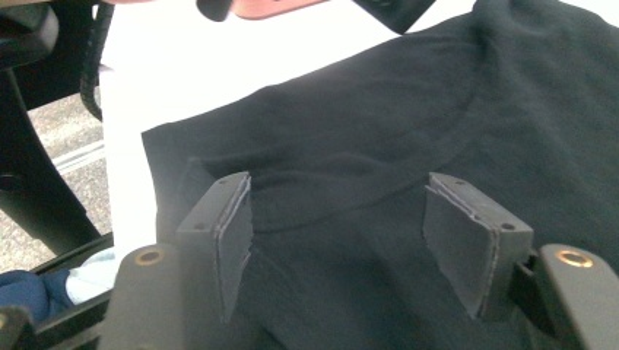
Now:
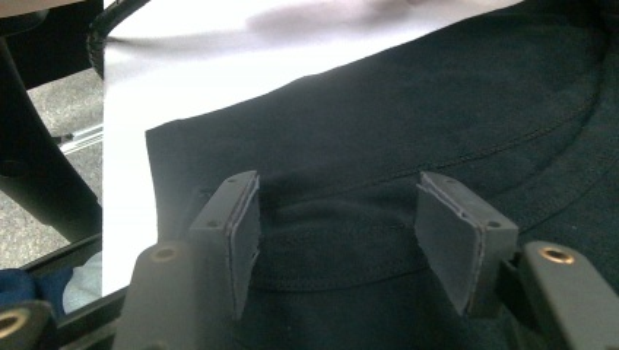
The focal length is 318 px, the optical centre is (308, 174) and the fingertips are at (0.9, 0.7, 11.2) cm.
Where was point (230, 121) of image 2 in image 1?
[216, 122]
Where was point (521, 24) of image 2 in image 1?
[430, 41]
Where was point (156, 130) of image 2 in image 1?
[150, 132]
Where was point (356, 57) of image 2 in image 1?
[307, 71]
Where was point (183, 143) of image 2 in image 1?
[176, 144]
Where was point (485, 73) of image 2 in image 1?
[401, 78]
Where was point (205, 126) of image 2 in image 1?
[194, 127]
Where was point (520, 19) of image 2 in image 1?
[429, 38]
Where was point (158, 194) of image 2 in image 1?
[157, 192]
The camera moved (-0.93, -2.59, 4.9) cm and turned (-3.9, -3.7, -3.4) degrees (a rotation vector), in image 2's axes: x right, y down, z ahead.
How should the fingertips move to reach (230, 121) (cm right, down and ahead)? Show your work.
In image 1: (216, 122)
Lens distortion: small
With the camera's turn undone = (216, 122) rotated by (3.9, 3.7, 3.4) degrees = (241, 96)
Disparity in y = 96 - 121 = -25 px
Pixels from centre = 96 - 174 = -78 px
Depth = (focal length * move down - pixels from centre * move ahead) / disparity = (318 * (-2.59) - (-78) * 4.9) / (-25) = (-823.62 - (-382.2)) / (-25) = -441.42 / (-25) = 17.7 cm
Right of the camera = (x - centre x) * depth / focal length = (230 - 308) * 17.7 / 318 = -4.3 cm
Down from the camera = (y - centre y) * depth / focal length = (121 - 174) * 17.7 / 318 = -2.9 cm
Offset = (right, down, depth) - fingertips = (-4.3, -2.9, 17.7) - (0.9, 0.7, 11.2) = (-5.2, -3.6, 6.5) cm
Between the fingers? no
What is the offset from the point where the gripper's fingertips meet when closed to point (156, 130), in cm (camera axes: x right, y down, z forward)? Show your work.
In image 1: (150, 132)
Lens distortion: small
With the camera's turn undone = (150, 132) rotated by (3.9, 3.7, 3.4) degrees = (176, 103)
Disparity in y = 103 - 130 = -27 px
Pixels from centre = 103 - 174 = -71 px
Depth = (focal length * move down - pixels from centre * move ahead) / disparity = (318 * (-2.59) - (-71) * 4.9) / (-27) = (-823.62 - (-347.9)) / (-27) = -475.72 / (-27) = 17.6 cm
Right of the camera = (x - centre x) * depth / focal length = (156 - 308) * 17.6 / 318 = -8.4 cm
Down from the camera = (y - centre y) * depth / focal length = (130 - 174) * 17.6 / 318 = -2.4 cm
Offset = (right, down, depth) - fingertips = (-8.4, -2.4, 17.6) - (0.9, 0.7, 11.2) = (-9.3, -3.1, 6.4) cm
Between the fingers? no
